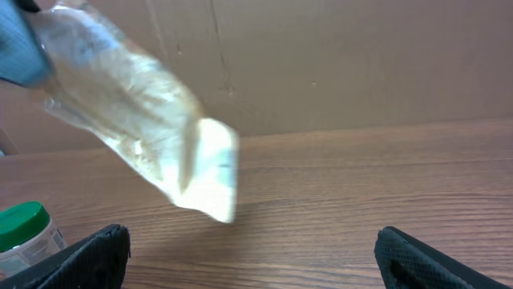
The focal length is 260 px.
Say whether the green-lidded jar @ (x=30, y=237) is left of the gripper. Yes
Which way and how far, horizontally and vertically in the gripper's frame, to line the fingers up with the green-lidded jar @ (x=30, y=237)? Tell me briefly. It's 27.6 cm left and 16.5 cm down.
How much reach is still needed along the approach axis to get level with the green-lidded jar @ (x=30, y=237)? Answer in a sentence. The forward offset of the green-lidded jar @ (x=30, y=237) from the gripper's fingertips along the approach axis is 16.6 cm.
